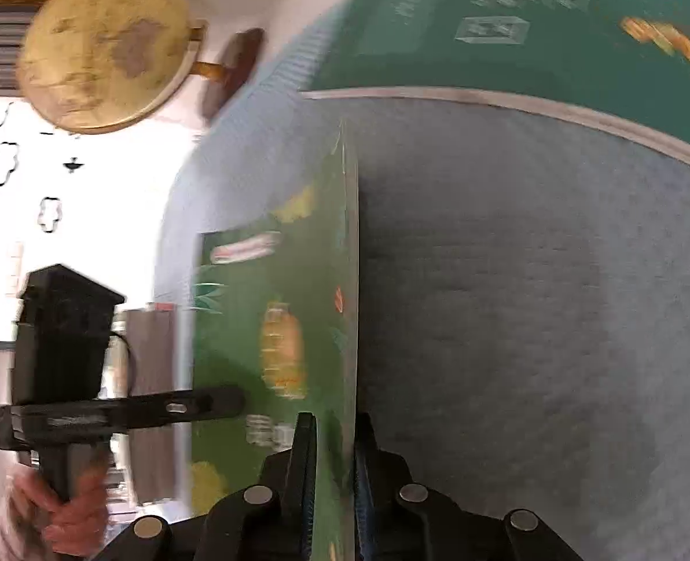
I want to know how far the point at column 476, row 111 is from the point at column 596, row 120. Report lengths in millimeters.
44mm
Camera distance of the point at column 476, row 111? Report lengths in millimeters.
109mm
please estimate depth for the point at column 465, row 487
Report lengths in millimeters.
93mm
